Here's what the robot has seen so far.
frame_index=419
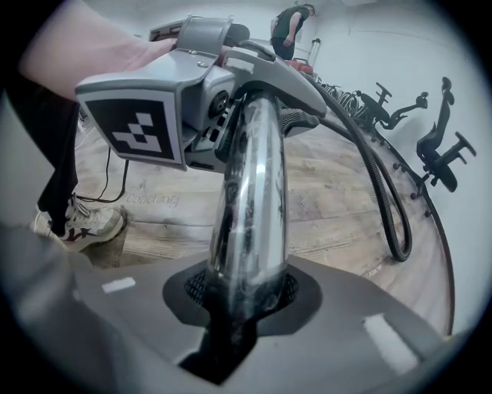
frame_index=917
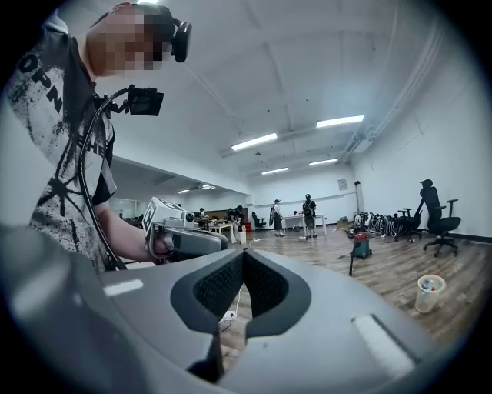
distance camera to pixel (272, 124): 119.1 inches
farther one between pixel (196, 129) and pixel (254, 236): pixel (254, 236)
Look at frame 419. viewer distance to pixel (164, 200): 11.9 inches
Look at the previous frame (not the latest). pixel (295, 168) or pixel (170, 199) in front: pixel (170, 199)
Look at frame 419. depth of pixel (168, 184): 13.2 inches
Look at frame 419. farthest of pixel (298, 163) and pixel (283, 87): pixel (298, 163)
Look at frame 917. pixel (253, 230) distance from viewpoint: 232.0 inches
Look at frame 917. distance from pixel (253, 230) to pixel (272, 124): 189.1 inches
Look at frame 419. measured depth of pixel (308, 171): 16.5 inches
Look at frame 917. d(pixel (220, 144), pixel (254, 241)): 138.5 inches
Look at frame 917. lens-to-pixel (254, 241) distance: 153.8 inches
